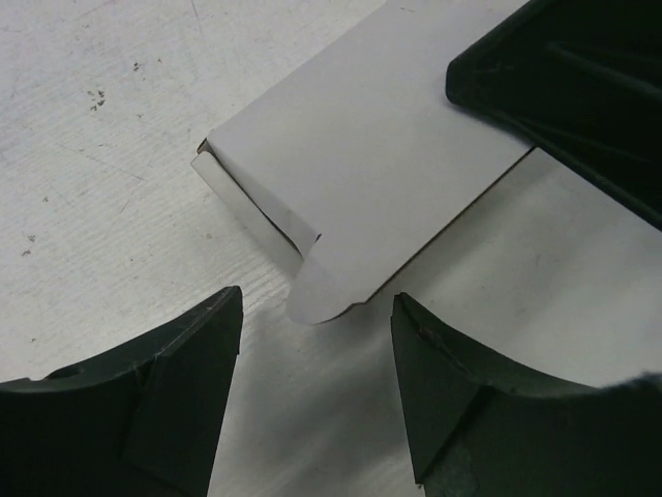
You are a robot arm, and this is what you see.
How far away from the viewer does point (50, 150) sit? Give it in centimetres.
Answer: Approx. 19.5 cm.
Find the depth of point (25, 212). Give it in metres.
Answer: Approx. 0.188 m.
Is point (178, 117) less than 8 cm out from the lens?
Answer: No.
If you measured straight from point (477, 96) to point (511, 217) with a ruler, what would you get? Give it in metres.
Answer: Approx. 0.078 m.
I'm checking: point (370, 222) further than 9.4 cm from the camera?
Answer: Yes.
